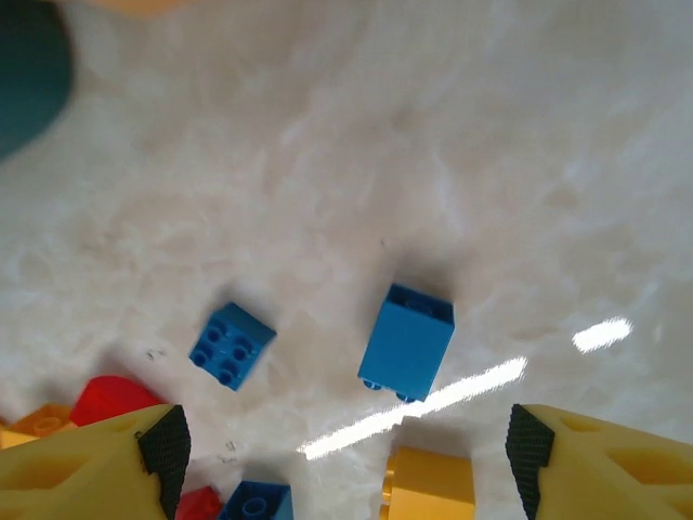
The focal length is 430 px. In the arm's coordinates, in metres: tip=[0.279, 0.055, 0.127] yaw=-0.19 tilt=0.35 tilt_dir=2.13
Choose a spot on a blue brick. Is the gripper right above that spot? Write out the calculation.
Blue brick: pixel (406, 340)
Where the gripper would land: (399, 307)
Gap right in the image ≈ 0.003 m
Gap up in the image ≈ -0.015 m
Image right, in the arm's axes = (cos(yaw), sin(yaw)) = (cos(-0.19), sin(-0.19)) = (0.982, -0.189)
Image up, in the arm's axes = (-sin(yaw), cos(yaw)) = (0.189, 0.982)
Move = gap right * image right + gap up * image up = 0.003 * (0.982, -0.189) + (-0.015) * (0.189, 0.982) = (0.000, -0.015) m
New position = tip + move = (0.279, 0.055) + (0.000, -0.015) = (0.279, 0.040) m
Distance to move = sqrt(0.000^2 + (-0.015)^2) = 0.015 m
Lined up (within 0.02 m)? 0.015 < 0.02, so yes
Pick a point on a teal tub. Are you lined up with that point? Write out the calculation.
Teal tub: pixel (27, 76)
Where the gripper would land: (399, 307)
Gap right in the image ≈ -0.172 m
Gap up in the image ≈ 0.100 m
Image right, in the arm's axes = (cos(yaw), sin(yaw)) = (cos(-0.19), sin(-0.19)) = (0.982, -0.189)
Image up, in the arm's axes = (-sin(yaw), cos(yaw)) = (0.189, 0.982)
Move = gap right * image right + gap up * image up = -0.172 * (0.982, -0.189) + 0.100 * (0.189, 0.982) = (-0.150, 0.131) m
New position = tip + move = (0.279, 0.055) + (-0.150, 0.131) = (0.129, 0.186) m
Distance to move = sqrt((-0.150)^2 + 0.131^2) = 0.199 m
Lined up (within 0.02 m)? 0.199 >= 0.02, so no
